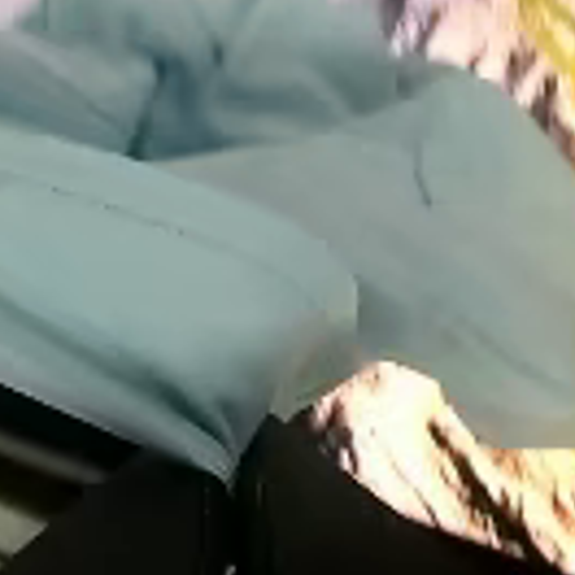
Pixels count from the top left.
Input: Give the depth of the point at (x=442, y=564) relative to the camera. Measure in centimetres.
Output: Roughly 11.4 cm.
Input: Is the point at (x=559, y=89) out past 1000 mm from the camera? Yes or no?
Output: No.
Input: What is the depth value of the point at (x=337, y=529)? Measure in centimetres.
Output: Roughly 12.4 cm.
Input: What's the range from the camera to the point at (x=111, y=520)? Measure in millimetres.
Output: Roughly 122 mm.
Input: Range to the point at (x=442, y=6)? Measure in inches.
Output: Roughly 24.1 in.
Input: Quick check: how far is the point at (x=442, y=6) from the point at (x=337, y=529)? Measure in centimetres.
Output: Roughly 53.4 cm.
